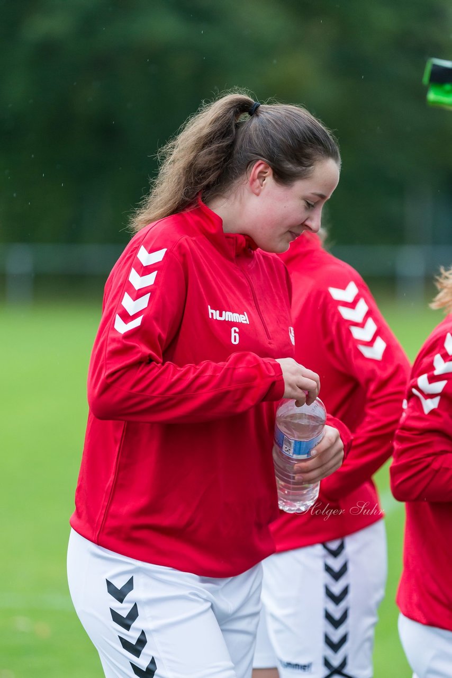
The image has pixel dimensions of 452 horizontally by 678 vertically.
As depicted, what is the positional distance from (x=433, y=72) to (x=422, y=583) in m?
1.63

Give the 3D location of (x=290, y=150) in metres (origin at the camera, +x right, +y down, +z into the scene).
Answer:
(0.17, -0.51, 5.21)

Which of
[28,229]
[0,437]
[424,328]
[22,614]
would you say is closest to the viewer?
[22,614]

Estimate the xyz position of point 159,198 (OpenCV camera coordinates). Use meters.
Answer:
(-0.19, -0.41, 5.66)

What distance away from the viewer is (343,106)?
58.0 m

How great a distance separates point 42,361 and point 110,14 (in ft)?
77.4

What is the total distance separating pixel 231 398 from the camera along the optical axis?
4.84m

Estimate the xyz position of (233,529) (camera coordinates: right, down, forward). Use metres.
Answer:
(0.02, 0.51, 5.18)

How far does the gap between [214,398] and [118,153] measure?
5408 cm

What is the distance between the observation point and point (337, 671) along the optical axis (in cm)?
673

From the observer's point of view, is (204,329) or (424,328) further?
(424,328)

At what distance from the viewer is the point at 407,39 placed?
2317 inches

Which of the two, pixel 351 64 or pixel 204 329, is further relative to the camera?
pixel 351 64

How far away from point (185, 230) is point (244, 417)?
53 centimetres

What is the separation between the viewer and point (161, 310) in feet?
15.8

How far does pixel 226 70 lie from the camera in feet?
180

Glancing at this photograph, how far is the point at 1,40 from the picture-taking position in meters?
53.6

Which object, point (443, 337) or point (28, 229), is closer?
point (443, 337)

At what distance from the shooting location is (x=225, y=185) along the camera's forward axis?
5437mm

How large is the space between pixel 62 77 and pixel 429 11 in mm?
11149

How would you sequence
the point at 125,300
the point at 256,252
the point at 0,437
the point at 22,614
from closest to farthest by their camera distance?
the point at 125,300 → the point at 256,252 → the point at 22,614 → the point at 0,437

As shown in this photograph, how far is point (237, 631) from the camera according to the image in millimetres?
5406

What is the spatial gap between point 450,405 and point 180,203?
993 millimetres
